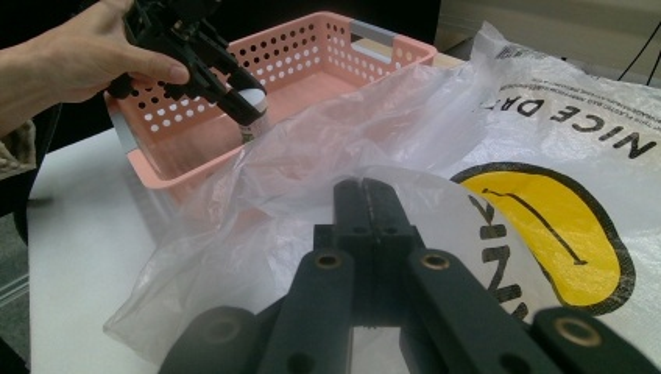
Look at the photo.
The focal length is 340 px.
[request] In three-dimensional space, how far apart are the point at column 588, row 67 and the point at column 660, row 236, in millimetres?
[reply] 1455 millimeters.
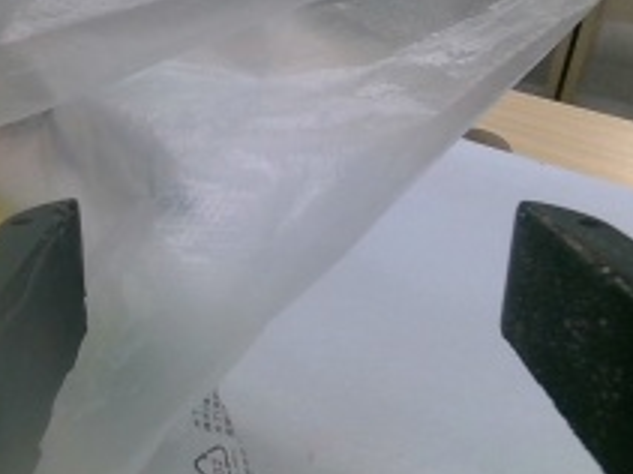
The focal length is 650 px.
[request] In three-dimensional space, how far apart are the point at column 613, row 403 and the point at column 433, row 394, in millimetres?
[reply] 215 millimeters.
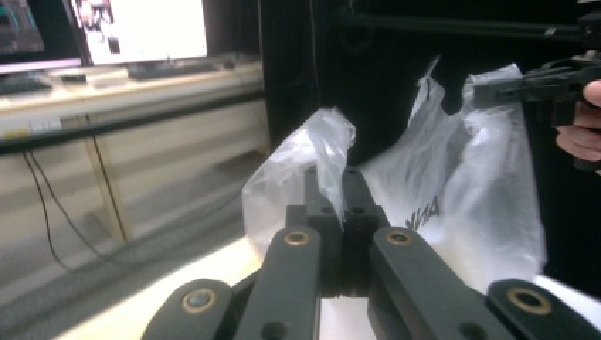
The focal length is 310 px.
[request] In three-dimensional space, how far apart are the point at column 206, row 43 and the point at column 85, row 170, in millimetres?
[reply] 1015 millimeters.
